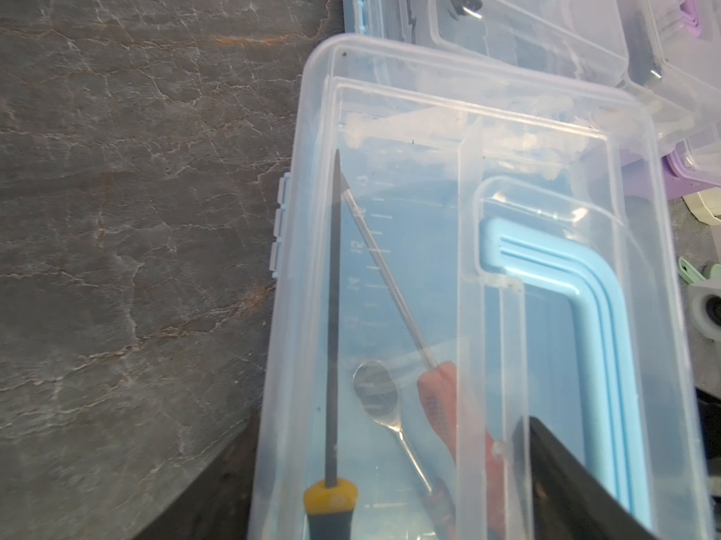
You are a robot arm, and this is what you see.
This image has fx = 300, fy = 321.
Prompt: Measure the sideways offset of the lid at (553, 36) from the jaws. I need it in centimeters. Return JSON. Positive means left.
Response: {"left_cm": -10}

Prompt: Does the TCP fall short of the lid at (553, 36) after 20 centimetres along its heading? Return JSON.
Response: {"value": false}

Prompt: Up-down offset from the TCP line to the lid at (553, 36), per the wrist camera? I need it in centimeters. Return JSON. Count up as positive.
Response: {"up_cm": 12}

